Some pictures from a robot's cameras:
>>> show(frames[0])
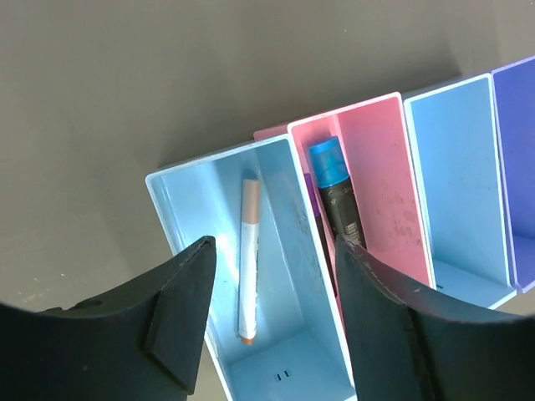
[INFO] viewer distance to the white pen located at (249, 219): 23 cm.
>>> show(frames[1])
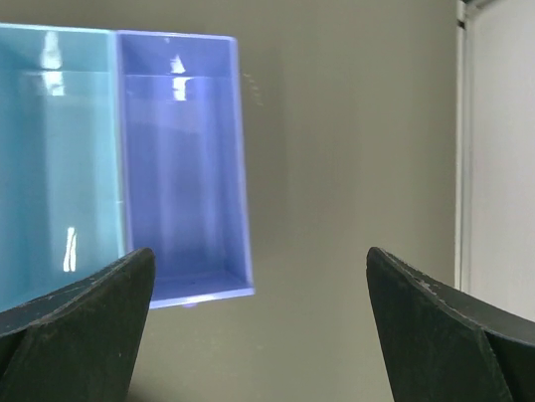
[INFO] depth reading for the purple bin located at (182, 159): 31 cm.
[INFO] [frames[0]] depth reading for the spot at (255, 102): 23 cm.
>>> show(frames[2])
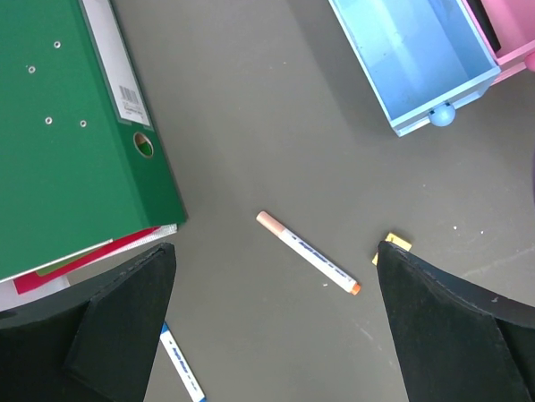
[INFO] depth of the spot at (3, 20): 35 cm.
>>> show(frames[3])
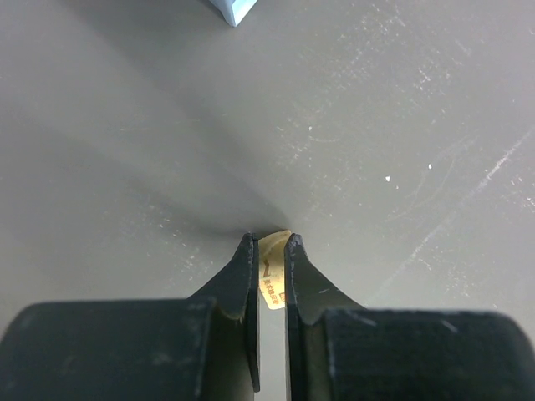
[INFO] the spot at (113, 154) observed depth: 14 cm.
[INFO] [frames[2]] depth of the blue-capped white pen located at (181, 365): 40 cm.
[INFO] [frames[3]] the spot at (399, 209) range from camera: 16 cm.
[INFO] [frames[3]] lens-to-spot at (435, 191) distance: 16 cm.
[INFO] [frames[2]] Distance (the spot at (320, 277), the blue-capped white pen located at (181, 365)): 20 cm.
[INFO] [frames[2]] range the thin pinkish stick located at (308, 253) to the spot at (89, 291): 27 cm.
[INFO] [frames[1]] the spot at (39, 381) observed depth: 7 cm.
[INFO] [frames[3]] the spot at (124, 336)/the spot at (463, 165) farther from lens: The spot at (463, 165).
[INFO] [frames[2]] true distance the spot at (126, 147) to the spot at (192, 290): 17 cm.
